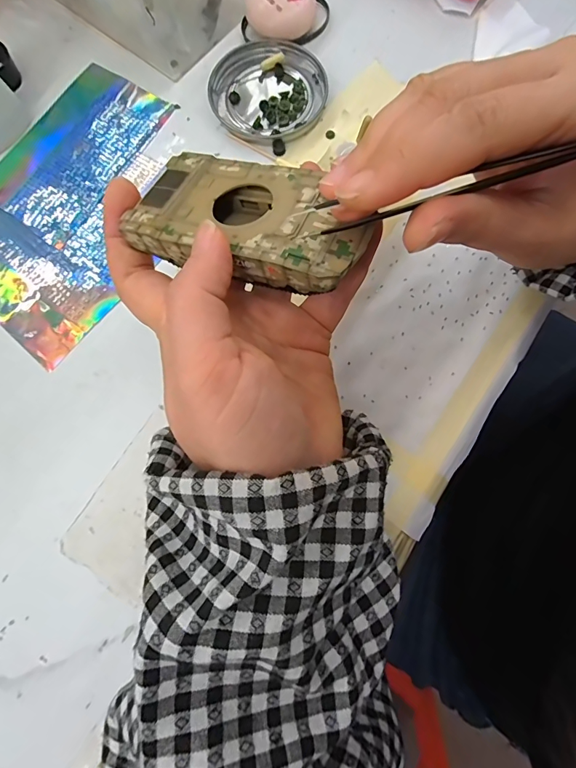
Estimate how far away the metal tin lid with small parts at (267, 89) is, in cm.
28.4
